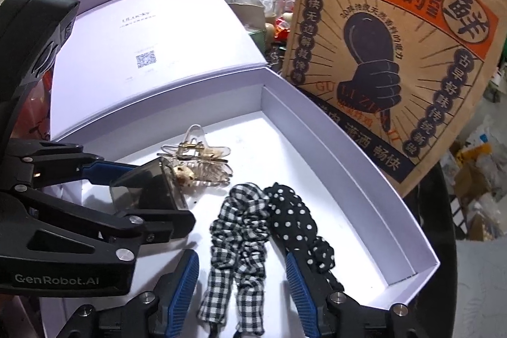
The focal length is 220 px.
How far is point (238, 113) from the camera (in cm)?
22.3
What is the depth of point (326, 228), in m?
0.16
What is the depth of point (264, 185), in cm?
17.9
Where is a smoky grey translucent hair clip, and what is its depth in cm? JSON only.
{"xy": [151, 185], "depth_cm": 13.3}
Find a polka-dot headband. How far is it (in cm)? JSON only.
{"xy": [297, 217], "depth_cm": 13.9}
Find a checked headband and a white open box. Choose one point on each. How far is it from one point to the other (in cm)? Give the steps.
Checked headband: at (244, 231), depth ≈ 13.2 cm
White open box: at (354, 153), depth ≈ 13.3 cm
Difference in the image plane ≈ 9.1 cm
Depth difference = 13.3 - 13.2 = 0.1 cm
Distance = sqrt(difference in the image plane^2 + depth difference^2) = sqrt(9.1^2 + 0.1^2) = 9.1 cm
